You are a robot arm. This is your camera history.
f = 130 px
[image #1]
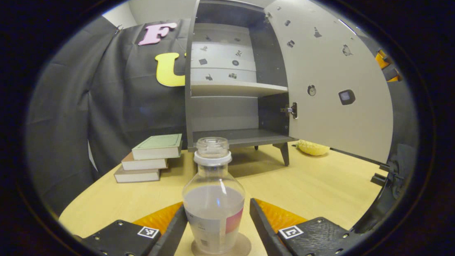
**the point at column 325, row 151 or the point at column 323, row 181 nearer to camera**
The point at column 323, row 181

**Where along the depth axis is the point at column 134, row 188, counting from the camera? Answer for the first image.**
0.296 m

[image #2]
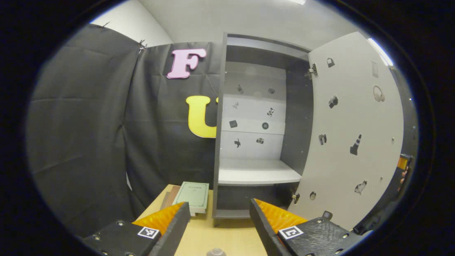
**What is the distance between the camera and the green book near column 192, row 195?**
0.621 m

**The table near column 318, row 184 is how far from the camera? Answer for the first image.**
0.317 m

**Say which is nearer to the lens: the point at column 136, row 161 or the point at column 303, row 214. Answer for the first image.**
The point at column 303, row 214

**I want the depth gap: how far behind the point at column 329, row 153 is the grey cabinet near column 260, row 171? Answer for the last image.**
0.220 m

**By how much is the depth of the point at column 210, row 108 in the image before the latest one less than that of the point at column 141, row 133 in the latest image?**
0.197 m

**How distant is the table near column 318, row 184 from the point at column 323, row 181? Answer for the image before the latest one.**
0.037 m

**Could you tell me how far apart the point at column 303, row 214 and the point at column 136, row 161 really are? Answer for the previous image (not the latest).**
0.534 m

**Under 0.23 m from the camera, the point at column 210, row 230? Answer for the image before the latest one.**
Yep

